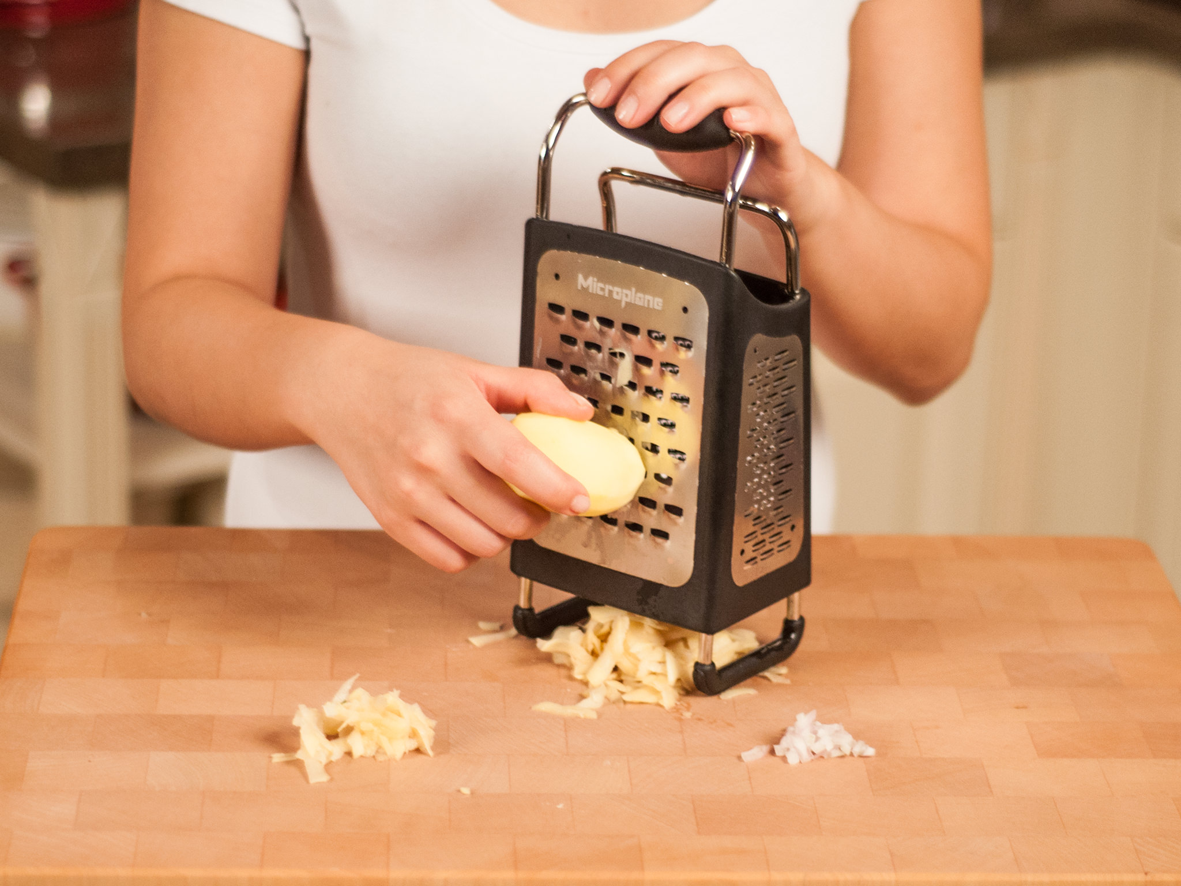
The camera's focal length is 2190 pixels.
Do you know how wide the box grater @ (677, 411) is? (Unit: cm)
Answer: 14.3 cm
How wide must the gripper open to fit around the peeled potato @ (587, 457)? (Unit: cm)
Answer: 5.1 cm
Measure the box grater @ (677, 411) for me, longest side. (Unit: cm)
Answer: 27.9 cm
